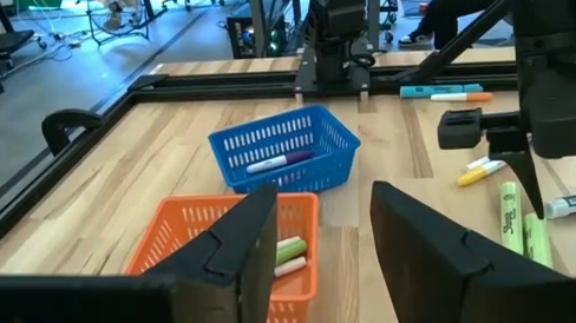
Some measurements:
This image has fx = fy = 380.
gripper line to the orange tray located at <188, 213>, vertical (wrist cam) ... Down: 14.7 centimetres
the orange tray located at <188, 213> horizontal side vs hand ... Left
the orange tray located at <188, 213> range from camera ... 37.7 centimetres
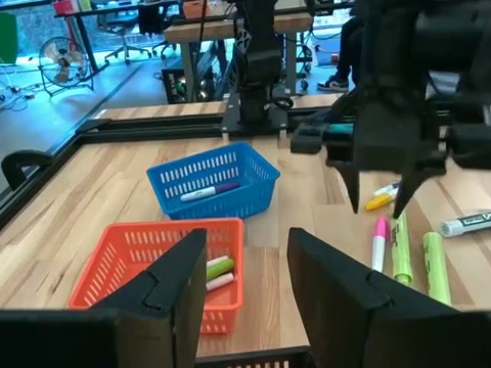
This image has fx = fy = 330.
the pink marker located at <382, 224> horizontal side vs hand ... Right
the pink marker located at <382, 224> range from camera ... 38.3 centimetres
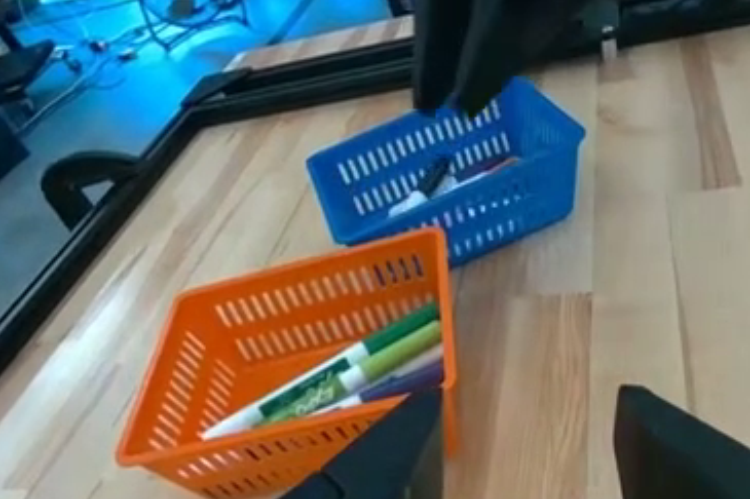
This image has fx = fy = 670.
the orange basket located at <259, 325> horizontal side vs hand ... Left
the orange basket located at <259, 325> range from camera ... 37.0 centimetres
